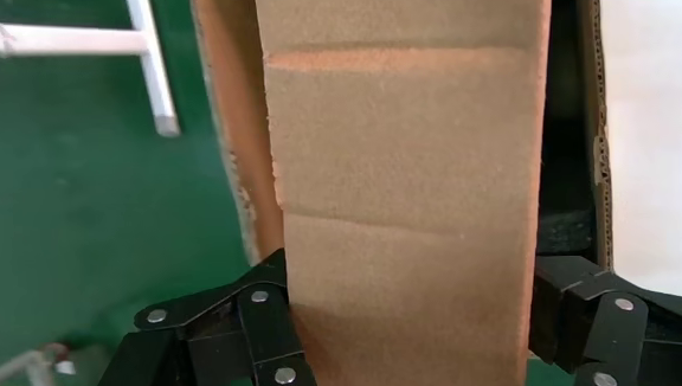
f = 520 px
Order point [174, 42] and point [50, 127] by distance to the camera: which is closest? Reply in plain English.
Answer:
Between point [50, 127] and point [174, 42], the nearer to the camera turns out to be point [174, 42].
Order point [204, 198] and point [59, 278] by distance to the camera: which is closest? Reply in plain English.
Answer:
Between point [59, 278] and point [204, 198], the nearer to the camera turns out to be point [204, 198].
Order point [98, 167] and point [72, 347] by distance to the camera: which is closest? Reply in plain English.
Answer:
Between point [72, 347] and point [98, 167], the nearer to the camera turns out to be point [98, 167].
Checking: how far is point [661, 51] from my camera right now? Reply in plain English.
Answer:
Point [661, 51] sits 0.4 m from the camera.
